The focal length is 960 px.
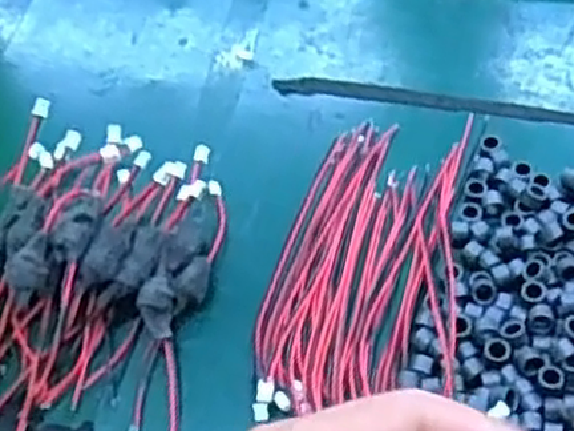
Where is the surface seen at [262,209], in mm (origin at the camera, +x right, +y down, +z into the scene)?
(-9, -2, 427)

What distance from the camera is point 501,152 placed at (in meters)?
0.421

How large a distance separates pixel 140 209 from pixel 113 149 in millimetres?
26

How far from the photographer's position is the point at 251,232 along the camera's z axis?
1.381 ft

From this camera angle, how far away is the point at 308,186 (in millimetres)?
432

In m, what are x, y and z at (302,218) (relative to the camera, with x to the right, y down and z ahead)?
(0.008, 0.002, 0.422)

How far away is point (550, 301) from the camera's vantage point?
14.56 inches

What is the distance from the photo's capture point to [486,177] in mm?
416

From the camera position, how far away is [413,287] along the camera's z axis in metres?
0.393

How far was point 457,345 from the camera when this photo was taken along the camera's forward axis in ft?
1.206

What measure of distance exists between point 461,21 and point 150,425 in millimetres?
248

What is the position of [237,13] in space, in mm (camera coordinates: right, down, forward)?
(-23, -102, 500)

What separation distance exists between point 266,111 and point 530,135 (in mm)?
125

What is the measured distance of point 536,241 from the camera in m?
0.391

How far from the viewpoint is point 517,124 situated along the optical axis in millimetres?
434

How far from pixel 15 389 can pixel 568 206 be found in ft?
0.776
